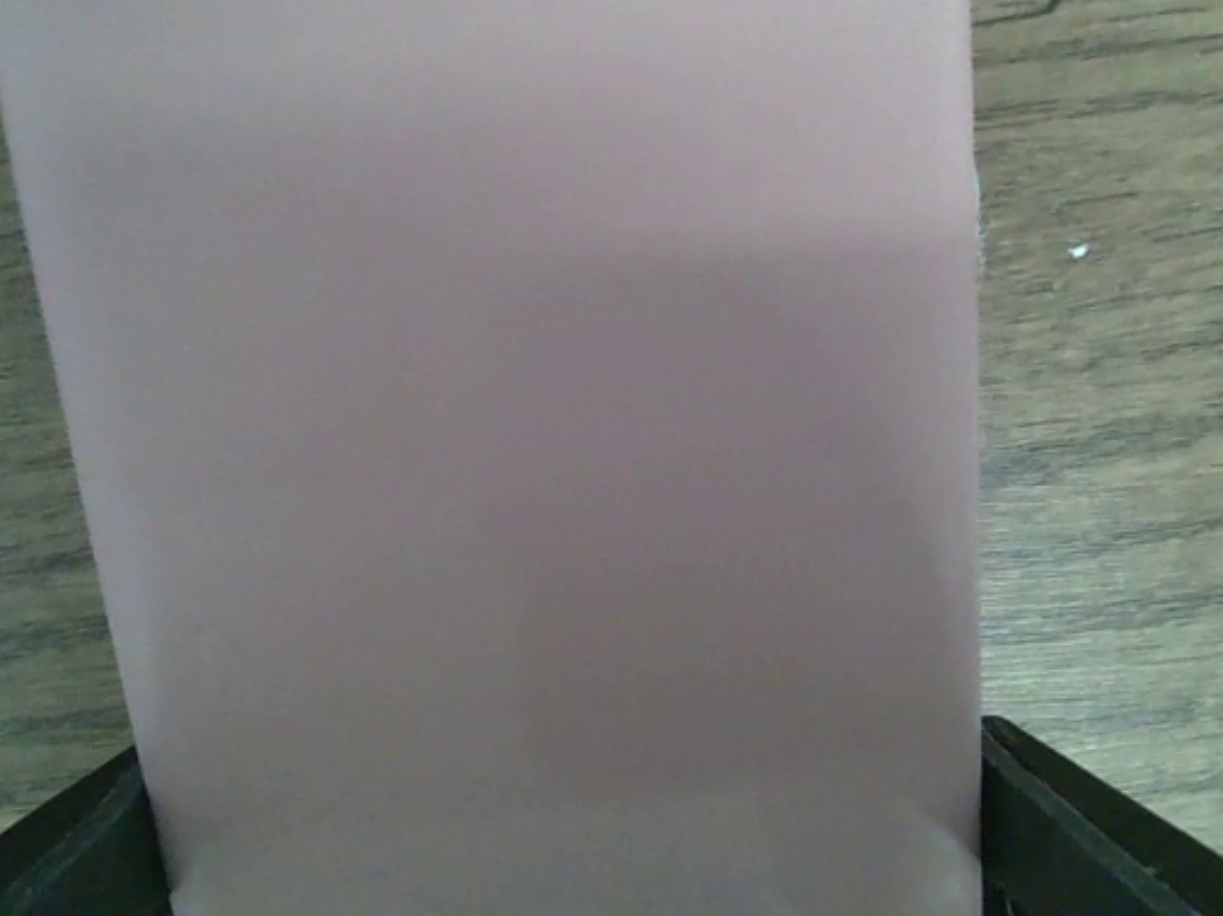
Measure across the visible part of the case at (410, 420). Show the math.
True size ≈ 6.8 cm
Edge pixels: (68, 422), (974, 418)
Apparent size = √((974 − 68)² + (422 − 418)²) = 906 px
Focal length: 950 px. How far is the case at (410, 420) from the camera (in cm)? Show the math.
Depth = focal length × true size / apparent size = 950 × 6.8 / 906 = 7.1 cm
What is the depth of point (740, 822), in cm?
7.6
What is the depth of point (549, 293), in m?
0.069
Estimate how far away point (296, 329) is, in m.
0.069
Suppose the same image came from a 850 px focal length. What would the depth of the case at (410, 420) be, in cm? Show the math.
Depth = focal length × true size / apparent size = 850 × 6.8 / 906 = 6.4 cm
